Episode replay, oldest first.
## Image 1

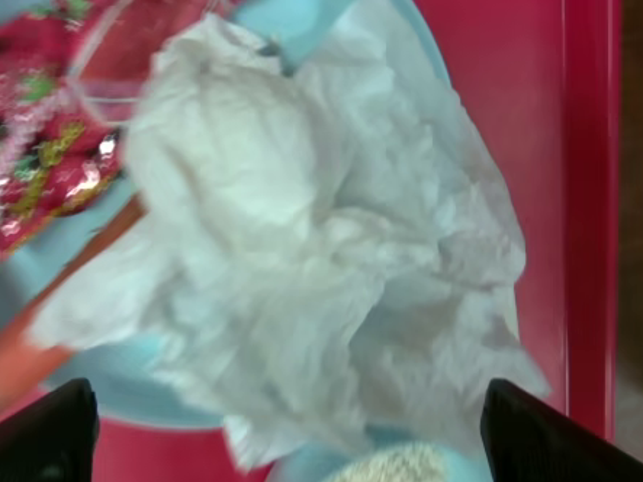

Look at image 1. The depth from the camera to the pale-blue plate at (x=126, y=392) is 16.5 cm.
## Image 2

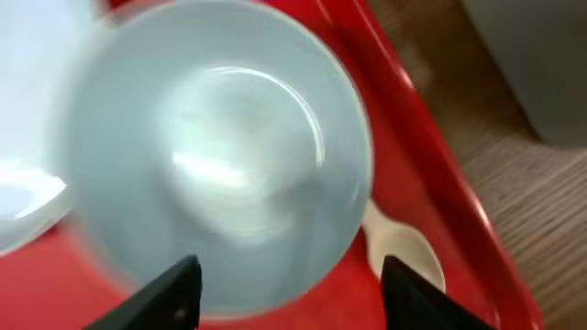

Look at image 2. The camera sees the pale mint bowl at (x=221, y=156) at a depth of 15.7 cm.
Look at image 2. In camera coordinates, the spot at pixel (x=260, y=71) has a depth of 14.8 cm.
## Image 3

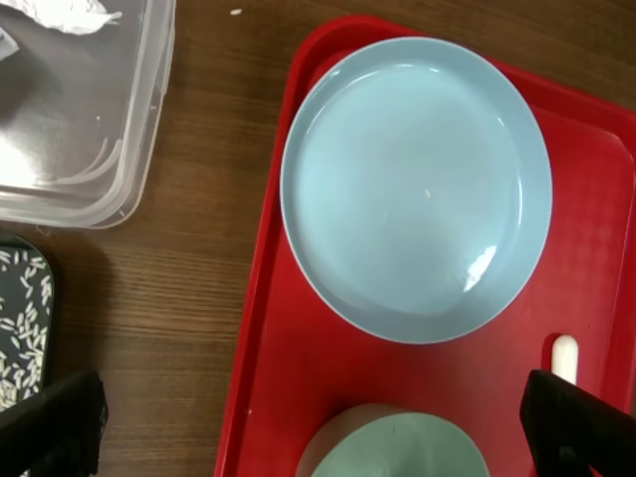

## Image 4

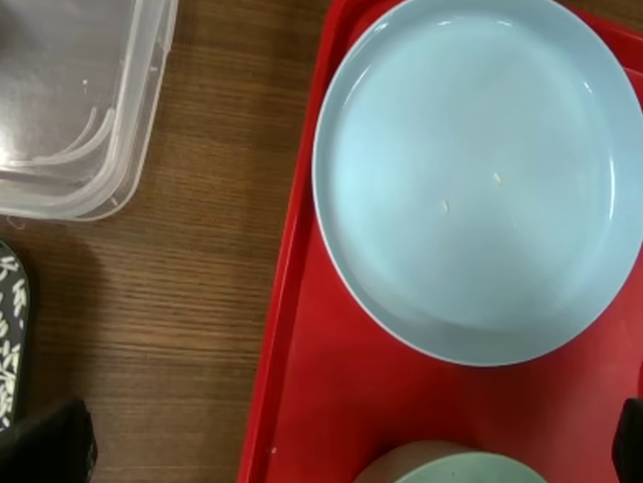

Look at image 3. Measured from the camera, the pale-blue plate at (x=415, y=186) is 27.7 cm away.
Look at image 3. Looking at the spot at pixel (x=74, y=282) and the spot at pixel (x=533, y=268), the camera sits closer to the spot at pixel (x=74, y=282).
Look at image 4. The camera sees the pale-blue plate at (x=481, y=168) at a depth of 27.2 cm.
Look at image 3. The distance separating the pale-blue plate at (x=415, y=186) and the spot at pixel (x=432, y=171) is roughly 1.6 cm.
